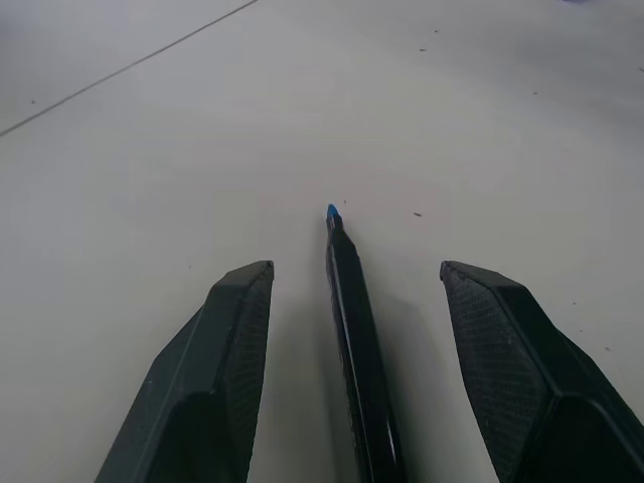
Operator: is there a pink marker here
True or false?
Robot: false
